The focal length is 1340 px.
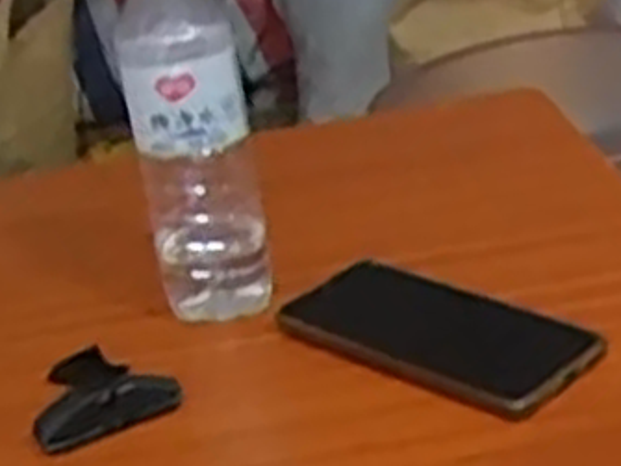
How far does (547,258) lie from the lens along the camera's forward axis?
2.512 ft

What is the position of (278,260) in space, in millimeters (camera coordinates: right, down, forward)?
(-18, 16, 752)

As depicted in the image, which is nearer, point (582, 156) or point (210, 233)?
point (210, 233)

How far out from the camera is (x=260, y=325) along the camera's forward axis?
72.9cm

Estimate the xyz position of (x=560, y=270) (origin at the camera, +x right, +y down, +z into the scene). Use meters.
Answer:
(0.140, 0.021, 0.754)

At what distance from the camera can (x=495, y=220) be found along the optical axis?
31.98 inches

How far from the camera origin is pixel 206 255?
2.455 ft

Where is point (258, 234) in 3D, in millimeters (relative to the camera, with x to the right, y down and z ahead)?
(-29, 1, 754)

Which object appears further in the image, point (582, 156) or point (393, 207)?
point (582, 156)

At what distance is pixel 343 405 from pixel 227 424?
57 millimetres

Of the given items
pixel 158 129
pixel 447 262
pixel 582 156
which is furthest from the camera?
pixel 582 156

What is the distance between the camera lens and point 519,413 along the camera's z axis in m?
0.620

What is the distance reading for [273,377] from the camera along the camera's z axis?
2.230 feet

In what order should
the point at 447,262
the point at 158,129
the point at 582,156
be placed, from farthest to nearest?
the point at 582,156 → the point at 447,262 → the point at 158,129

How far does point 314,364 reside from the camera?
0.683m

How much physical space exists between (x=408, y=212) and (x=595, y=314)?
0.159m

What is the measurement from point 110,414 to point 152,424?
21 mm

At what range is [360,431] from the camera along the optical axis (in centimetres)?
62.9

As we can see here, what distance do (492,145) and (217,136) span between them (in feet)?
0.947

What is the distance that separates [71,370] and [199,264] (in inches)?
4.04

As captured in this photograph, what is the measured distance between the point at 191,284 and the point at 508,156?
0.267 metres

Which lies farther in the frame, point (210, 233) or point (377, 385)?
point (210, 233)

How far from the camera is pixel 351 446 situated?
615mm
